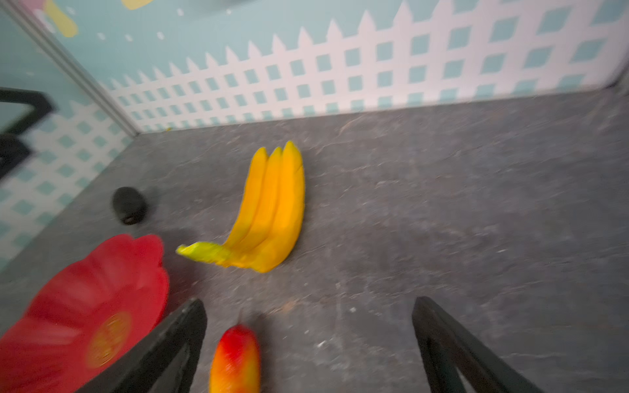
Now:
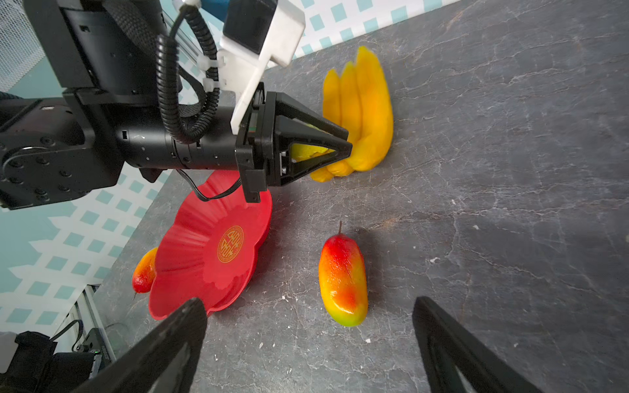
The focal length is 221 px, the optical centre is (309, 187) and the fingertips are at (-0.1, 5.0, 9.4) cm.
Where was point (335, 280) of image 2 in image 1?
[225, 384]
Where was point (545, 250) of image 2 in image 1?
[395, 329]
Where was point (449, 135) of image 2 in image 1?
[337, 223]
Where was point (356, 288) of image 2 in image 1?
[247, 389]
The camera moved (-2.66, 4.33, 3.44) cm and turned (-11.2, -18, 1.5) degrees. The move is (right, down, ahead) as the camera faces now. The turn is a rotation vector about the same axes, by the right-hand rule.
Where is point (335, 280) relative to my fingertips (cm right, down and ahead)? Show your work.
Match in image 1: (225, 384)
Lens distortion: small, but non-square pixels can throw off triangulation
Estimated depth ≈ 20.6 cm
Right of the camera ≈ 2.4 cm
Down from the camera ≈ 8.1 cm
Offset = (right, down, depth) − fingertips = (2.4, 8.1, 20.6) − (-0.1, 5.0, 9.4) = (2.5, 3.1, 11.2) cm
Between the fingers? no
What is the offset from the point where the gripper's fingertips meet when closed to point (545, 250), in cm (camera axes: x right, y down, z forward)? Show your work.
Match in image 1: (395, 329)
Lens distortion: small
Without the rotation = (395, 329) rotated by (11.2, 18, -1.5) degrees = (477, 291)
Shift in x = 477 − 545 = -68 px
Pixels from centre = 477 − 309 = 168 px
Depth = (focal length × move right − pixels from centre × move ahead) / shift = (221 × (-2.66) − 168 × 3.44) / (-68) = (-587.86 − 577.92) / (-68) = -1165.78 / (-68) = 17.1 cm
Right of the camera ≈ 18.4 cm
Down from the camera ≈ 4.6 cm
Offset = (right, down, depth) − fingertips = (18.4, 4.6, 17.1) − (-0.1, 5.0, 9.4) = (18.5, -0.4, 7.7) cm
Between the fingers? no
